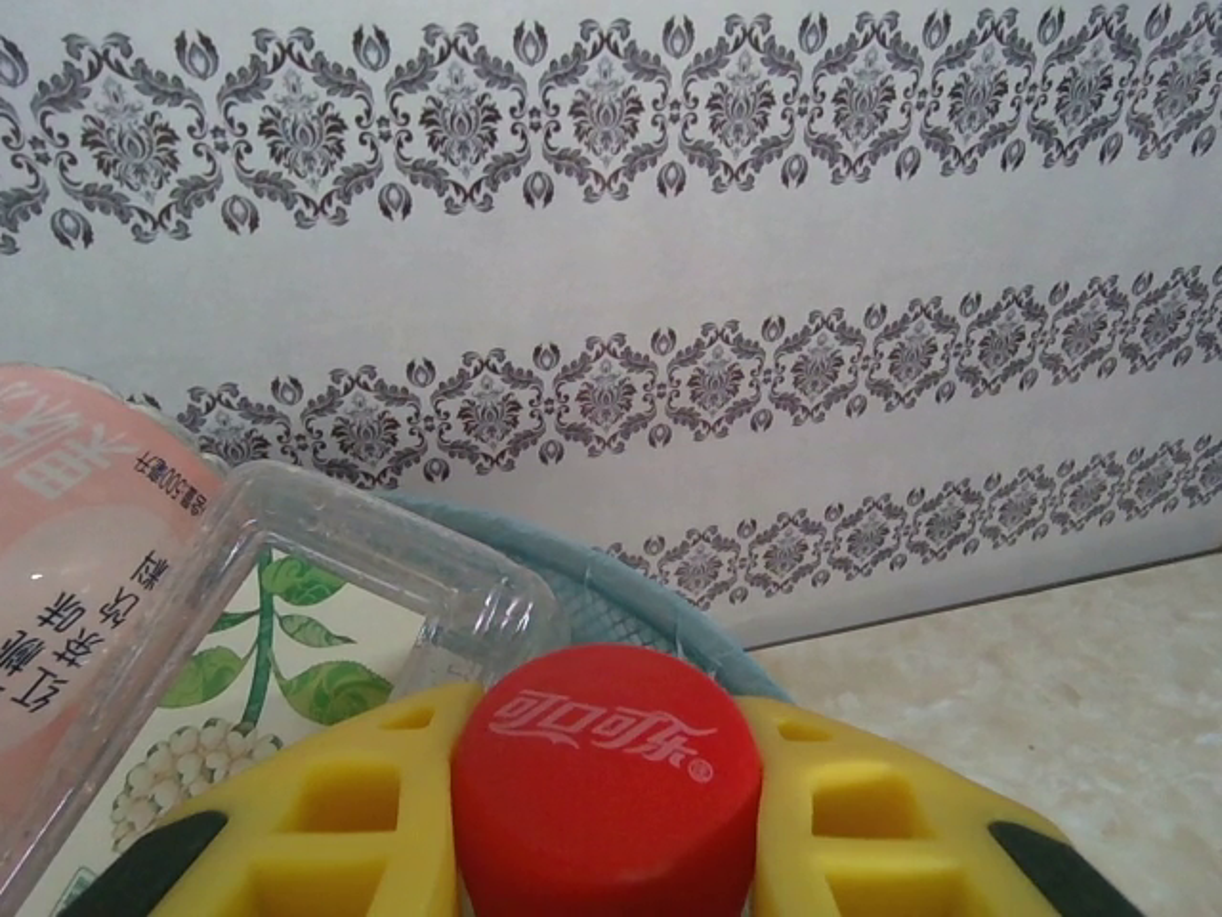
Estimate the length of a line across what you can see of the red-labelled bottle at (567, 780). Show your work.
True size ~ 2.9 cm
Opposite edges: (453, 780), (760, 780)
Size in the image = 760 - 453 = 307 px
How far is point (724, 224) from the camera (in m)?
0.350
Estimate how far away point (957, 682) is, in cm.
45.3
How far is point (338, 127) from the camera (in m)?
0.283
